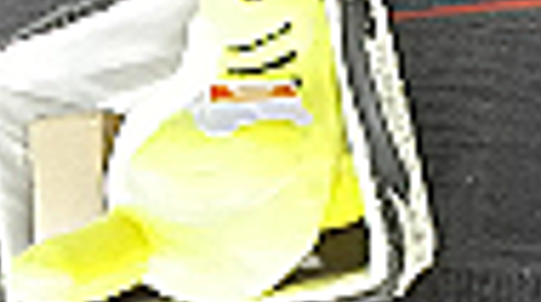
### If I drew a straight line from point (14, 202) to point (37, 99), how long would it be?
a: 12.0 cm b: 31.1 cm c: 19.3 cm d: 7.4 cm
a: 12.0 cm

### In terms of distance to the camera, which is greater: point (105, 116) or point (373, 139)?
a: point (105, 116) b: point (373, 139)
a: point (105, 116)

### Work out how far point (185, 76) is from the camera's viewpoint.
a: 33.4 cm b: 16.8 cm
a: 33.4 cm

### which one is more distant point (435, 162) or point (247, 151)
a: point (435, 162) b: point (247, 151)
a: point (435, 162)

